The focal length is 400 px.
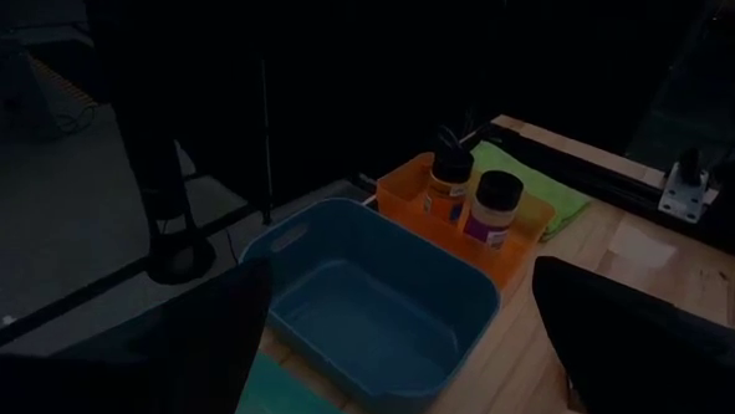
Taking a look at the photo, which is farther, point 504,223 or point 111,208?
point 111,208

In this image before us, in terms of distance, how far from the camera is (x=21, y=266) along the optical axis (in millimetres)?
1499

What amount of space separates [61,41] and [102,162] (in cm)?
230.8

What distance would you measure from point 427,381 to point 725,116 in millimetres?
3201

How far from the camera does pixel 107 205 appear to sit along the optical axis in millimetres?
1833

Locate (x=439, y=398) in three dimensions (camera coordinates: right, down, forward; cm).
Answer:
(6.2, 16.6, 34.5)

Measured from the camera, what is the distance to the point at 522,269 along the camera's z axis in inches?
19.09

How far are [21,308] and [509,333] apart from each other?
1.633 metres

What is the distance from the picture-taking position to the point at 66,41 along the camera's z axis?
3.557 metres

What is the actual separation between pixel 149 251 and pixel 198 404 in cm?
167.8

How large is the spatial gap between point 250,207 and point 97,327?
0.810 metres

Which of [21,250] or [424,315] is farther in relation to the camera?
[21,250]

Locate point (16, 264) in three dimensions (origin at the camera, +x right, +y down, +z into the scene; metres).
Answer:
(-1.320, 0.215, 1.509)

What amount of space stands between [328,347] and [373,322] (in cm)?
5.2

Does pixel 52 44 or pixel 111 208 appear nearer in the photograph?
pixel 111 208

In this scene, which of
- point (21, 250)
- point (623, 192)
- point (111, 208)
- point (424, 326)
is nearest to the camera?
point (424, 326)

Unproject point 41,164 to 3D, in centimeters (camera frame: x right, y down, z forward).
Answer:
(-166.6, -21.6, 205.1)

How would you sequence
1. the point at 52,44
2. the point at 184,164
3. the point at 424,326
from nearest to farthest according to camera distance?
the point at 424,326, the point at 184,164, the point at 52,44

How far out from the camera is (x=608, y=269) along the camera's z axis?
497 mm

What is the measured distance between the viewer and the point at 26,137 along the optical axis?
2.245 metres

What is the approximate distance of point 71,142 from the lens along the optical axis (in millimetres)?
2248

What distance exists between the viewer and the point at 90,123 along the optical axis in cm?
244.4

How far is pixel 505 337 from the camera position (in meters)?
0.401
